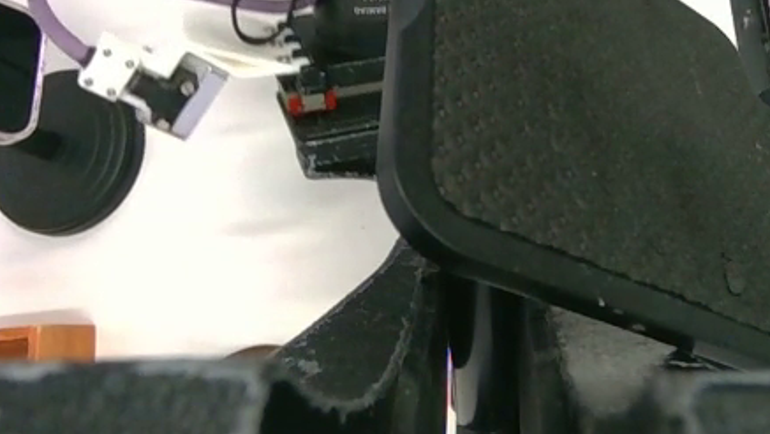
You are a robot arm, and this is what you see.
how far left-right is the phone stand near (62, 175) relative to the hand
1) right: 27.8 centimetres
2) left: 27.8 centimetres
2) left: 27.8 centimetres
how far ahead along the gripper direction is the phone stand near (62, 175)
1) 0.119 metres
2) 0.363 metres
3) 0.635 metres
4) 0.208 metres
4) 0.208 metres
